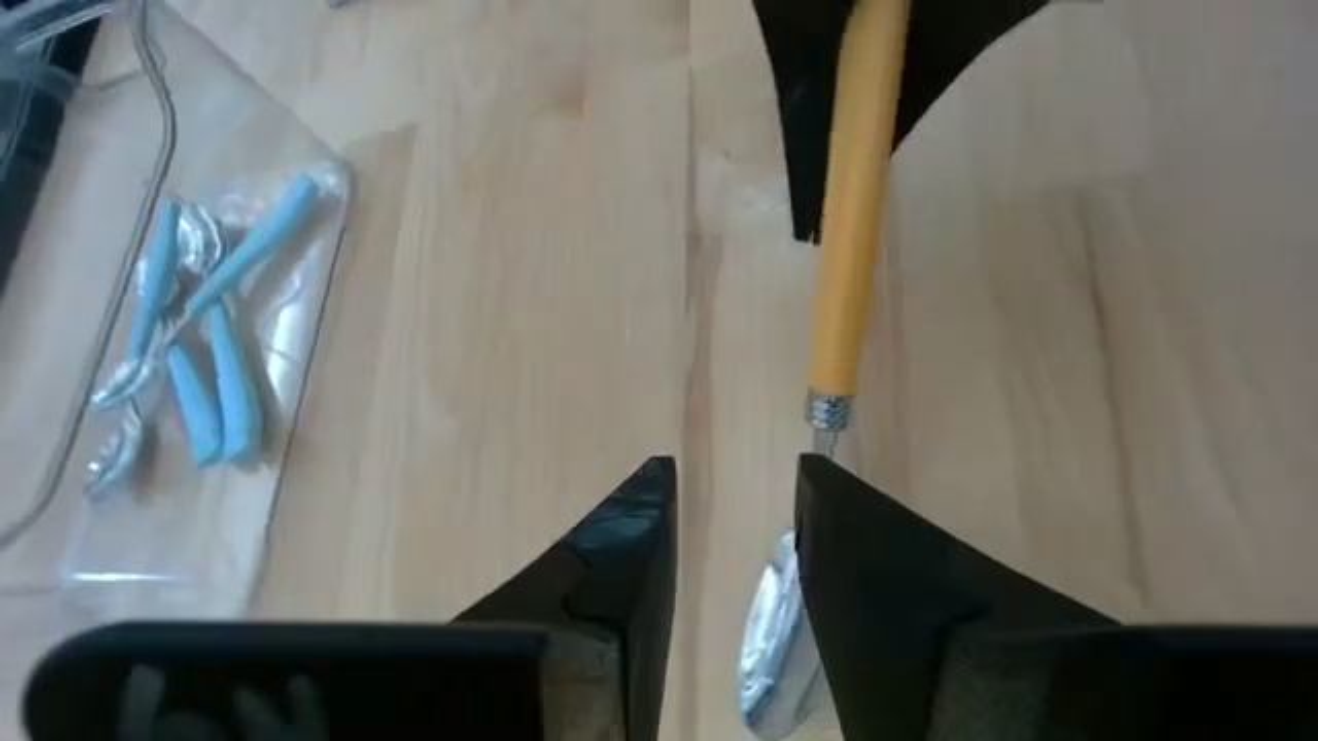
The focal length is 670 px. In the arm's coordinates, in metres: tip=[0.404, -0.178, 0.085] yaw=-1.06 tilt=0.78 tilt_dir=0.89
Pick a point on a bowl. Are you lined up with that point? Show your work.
Bowl: at (769, 630)
Spot straight below the gripper: (815, 552)
Offset right in the picture ≈ -0.014 m
Offset up in the picture ≈ -0.021 m
Picture right, in the arm's axes = (cos(yaw), sin(yaw)) = (cos(-1.06), sin(-1.06)) = (0.489, -0.872)
Picture up, in the arm's axes = (-sin(yaw), cos(yaw)) = (0.872, 0.489)
Move = offset right * picture right + offset up * picture up = -0.014 * (0.489, -0.872) + (-0.021) * (0.872, 0.489) = (-0.025, 0.002) m
Target = tip + move = (0.404, -0.178) + (-0.025, 0.002) = (0.379, -0.176) m
Distance to move = sqrt((-0.025)^2 + 0.002^2) = 0.025 m
Lined up (within 0.02 m)? 0.025 >= 0.02, so no
